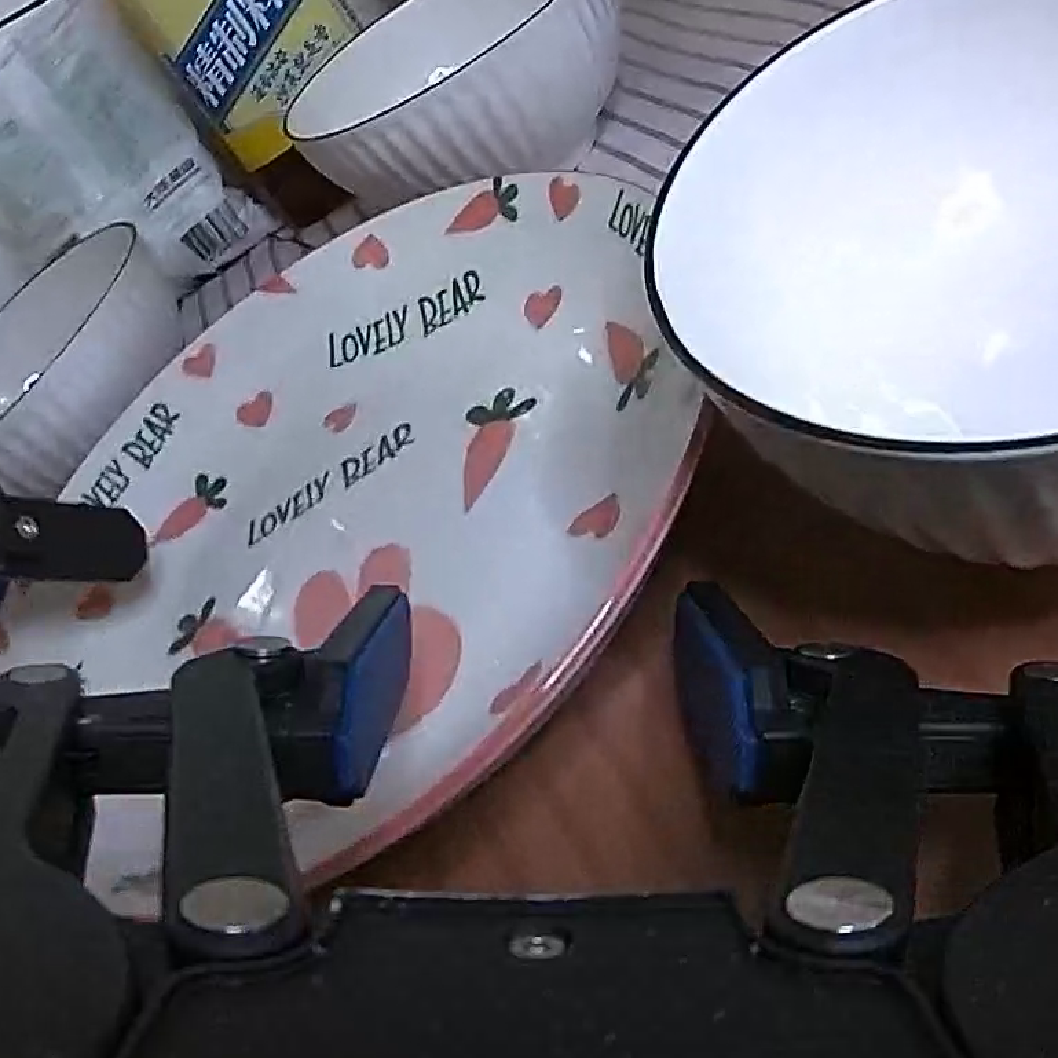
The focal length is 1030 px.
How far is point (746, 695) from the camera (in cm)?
9.7
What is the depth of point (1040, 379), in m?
0.157
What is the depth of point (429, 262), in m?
0.243
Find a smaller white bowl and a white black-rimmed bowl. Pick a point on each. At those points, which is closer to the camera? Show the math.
Smaller white bowl: pixel (486, 73), depth: about 27.7 cm
White black-rimmed bowl: pixel (1051, 248), depth: about 16.5 cm
Comparison: 16.5 < 27.7
Answer: white black-rimmed bowl
